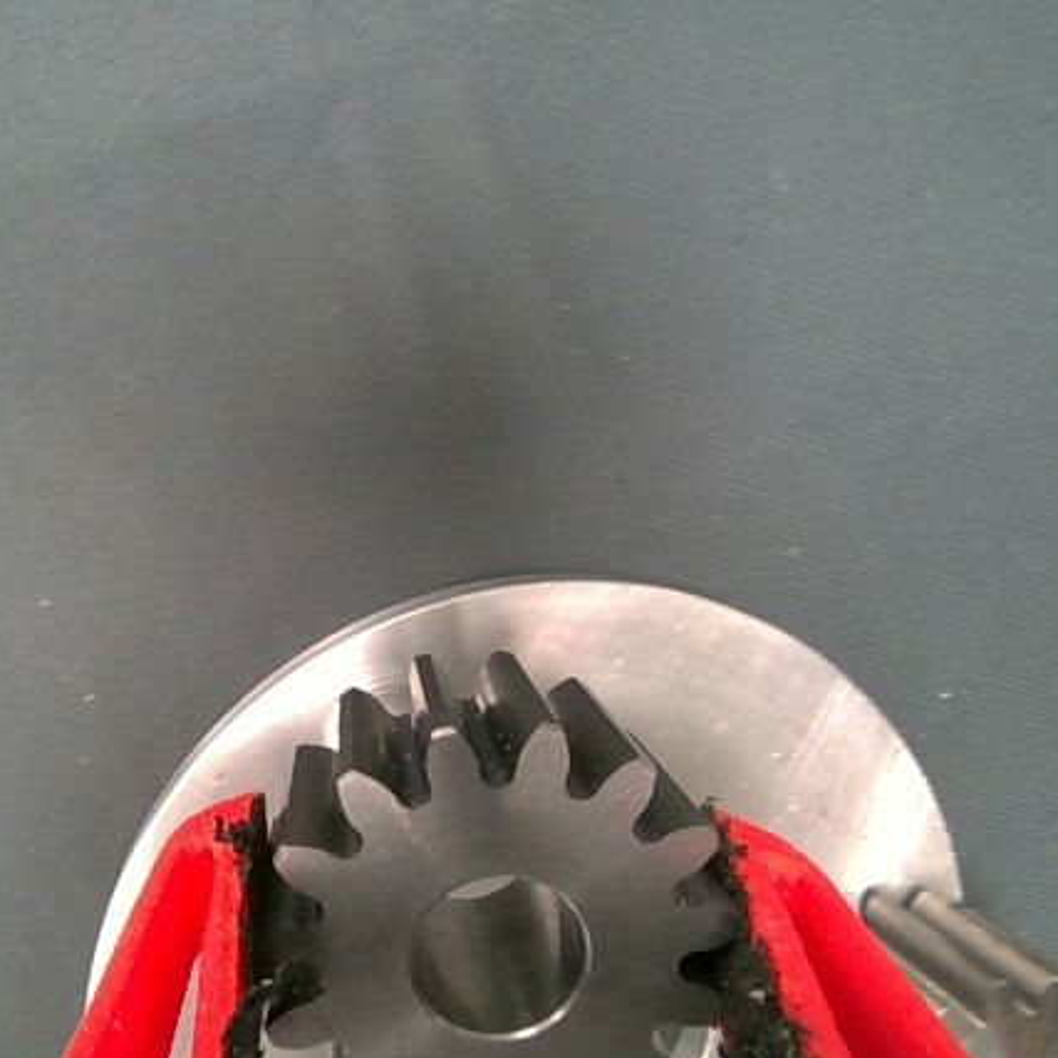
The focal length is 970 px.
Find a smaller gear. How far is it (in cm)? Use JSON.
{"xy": [499, 957], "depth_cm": 9.1}
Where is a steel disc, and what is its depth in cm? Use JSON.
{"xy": [744, 682], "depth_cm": 15.0}
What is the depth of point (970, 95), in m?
0.15
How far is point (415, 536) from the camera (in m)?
0.14
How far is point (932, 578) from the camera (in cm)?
15.9
